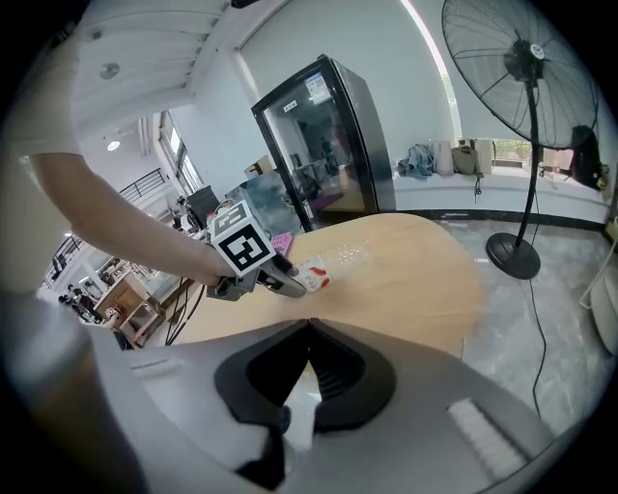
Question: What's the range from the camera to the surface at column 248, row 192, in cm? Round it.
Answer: 129 centimetres

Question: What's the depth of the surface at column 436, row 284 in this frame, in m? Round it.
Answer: 0.23 metres

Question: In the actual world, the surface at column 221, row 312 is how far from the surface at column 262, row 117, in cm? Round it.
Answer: 77 centimetres

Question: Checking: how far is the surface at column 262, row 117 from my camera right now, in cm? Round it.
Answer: 48 centimetres

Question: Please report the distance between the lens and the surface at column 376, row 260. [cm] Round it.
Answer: 35 centimetres

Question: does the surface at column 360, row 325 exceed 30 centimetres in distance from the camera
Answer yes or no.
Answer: no

